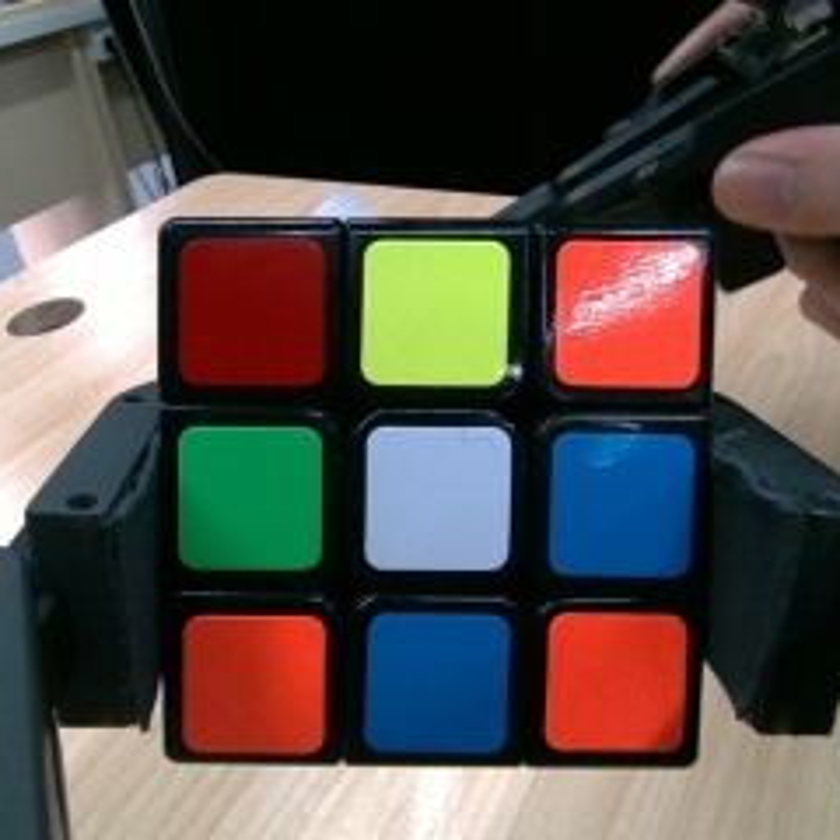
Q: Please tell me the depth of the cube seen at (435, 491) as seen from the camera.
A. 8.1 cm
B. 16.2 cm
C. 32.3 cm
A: A.
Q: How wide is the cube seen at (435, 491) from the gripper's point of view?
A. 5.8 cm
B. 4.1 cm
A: A.
